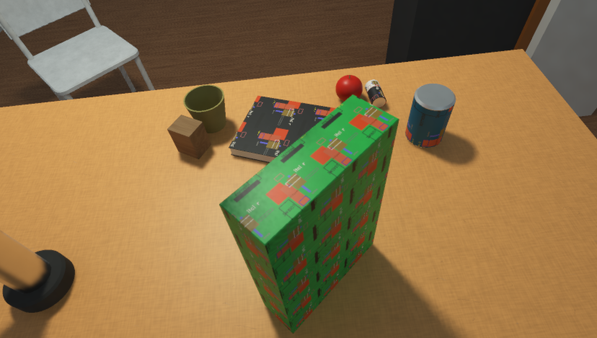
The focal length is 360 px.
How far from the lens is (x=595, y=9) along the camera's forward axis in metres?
1.466

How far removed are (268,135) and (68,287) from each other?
43.8 cm

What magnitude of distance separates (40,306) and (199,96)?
1.556 feet

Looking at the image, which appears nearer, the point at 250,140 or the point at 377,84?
the point at 250,140

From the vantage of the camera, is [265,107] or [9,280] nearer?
[9,280]

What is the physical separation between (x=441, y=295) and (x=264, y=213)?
37.2 centimetres

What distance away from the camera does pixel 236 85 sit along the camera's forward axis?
0.892 meters

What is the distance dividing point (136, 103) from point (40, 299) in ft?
1.584

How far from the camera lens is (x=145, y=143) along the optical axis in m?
0.790

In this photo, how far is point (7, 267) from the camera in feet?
1.658

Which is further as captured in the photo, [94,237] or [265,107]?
[265,107]

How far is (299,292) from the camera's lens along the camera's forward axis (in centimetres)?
44.2

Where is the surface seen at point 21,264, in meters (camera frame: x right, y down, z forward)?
(-0.401, 0.139, 0.523)

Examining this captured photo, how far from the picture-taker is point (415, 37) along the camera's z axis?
1724 mm

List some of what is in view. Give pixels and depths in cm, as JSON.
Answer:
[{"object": "battery", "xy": [375, 94], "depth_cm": 79.1}, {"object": "can", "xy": [430, 114], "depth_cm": 65.4}, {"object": "block", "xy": [189, 136], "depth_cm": 69.9}, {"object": "cup", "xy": [205, 101], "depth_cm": 80.3}]

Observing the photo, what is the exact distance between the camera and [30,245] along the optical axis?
2.136 ft

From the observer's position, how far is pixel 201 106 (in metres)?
0.804

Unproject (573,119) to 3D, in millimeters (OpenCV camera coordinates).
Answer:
(575, -103, 747)
